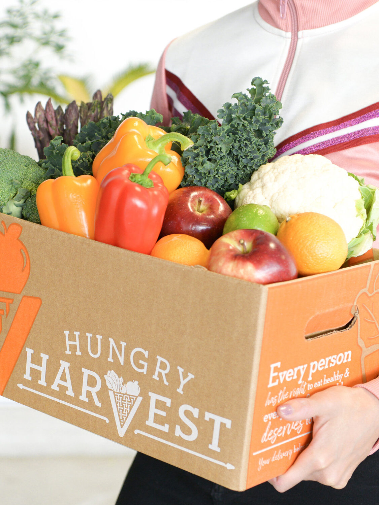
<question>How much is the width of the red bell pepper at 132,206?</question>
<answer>6.9 cm.</answer>
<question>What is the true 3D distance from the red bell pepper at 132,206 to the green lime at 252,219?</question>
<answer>12.3 cm.</answer>
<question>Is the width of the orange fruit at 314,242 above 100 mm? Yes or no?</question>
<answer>No.</answer>
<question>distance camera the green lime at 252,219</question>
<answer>78.0 cm.</answer>
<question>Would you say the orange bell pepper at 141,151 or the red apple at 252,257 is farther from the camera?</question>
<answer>The orange bell pepper.</answer>
